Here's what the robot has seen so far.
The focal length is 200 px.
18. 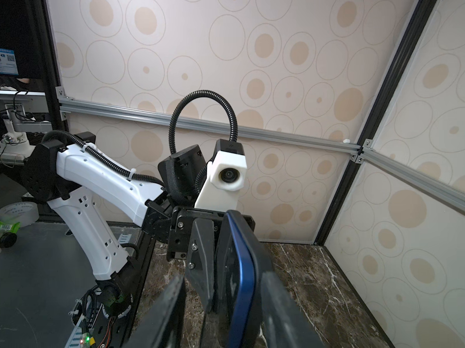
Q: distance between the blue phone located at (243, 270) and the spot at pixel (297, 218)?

Somewhere around 84 cm.

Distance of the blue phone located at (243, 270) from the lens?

I'd say 10 cm.

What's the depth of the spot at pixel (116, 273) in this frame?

It's 42 cm away.

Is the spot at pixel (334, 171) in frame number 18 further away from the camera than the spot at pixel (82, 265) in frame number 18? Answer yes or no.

yes

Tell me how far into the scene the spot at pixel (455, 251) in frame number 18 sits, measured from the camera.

The spot at pixel (455, 251) in frame number 18 sits about 50 cm away.

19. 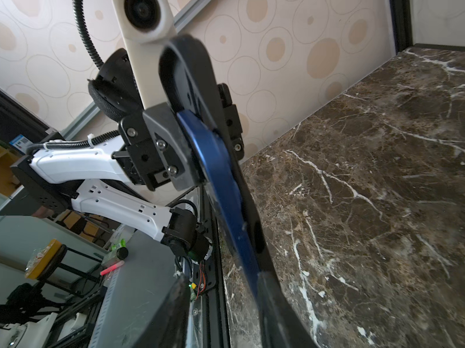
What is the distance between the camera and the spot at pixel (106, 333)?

About 56 cm.

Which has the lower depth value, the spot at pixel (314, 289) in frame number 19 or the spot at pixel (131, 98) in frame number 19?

The spot at pixel (131, 98) in frame number 19 is in front.

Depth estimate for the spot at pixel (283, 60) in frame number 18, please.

The depth is 61 cm.

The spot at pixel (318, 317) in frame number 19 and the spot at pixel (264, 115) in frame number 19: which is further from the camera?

The spot at pixel (264, 115) in frame number 19, it's more distant.

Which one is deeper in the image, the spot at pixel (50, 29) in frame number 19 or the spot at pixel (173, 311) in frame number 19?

That would be the spot at pixel (50, 29) in frame number 19.

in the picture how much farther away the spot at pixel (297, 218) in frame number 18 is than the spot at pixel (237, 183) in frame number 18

Looks like 68 cm.

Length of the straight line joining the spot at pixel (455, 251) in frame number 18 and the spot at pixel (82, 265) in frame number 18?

Around 101 cm, point to point.

